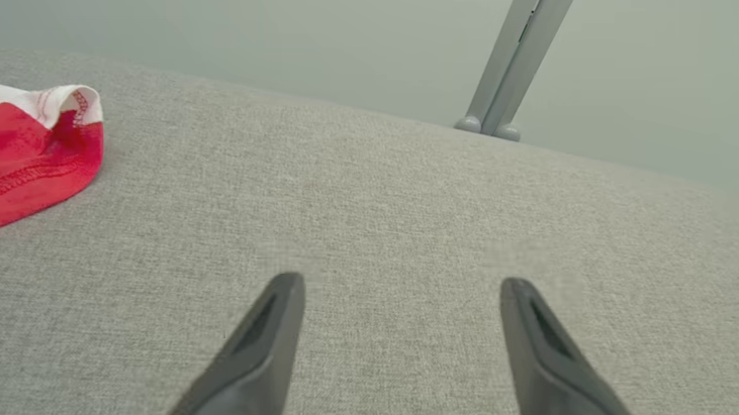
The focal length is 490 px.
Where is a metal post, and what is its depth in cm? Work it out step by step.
Pixel: (528, 28)
Edges: (507, 12), (556, 33)
Span in pixels = sqrt((556 - 507)**2 + (33 - 12)**2) = 53 px
Physical span ~ 6.8 cm
Distance from the camera = focal length * physical span / span in pixels = 490 * 6.8 / 53 = 62.9 cm
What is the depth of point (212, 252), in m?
0.21
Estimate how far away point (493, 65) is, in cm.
63.4
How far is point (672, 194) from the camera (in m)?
0.40
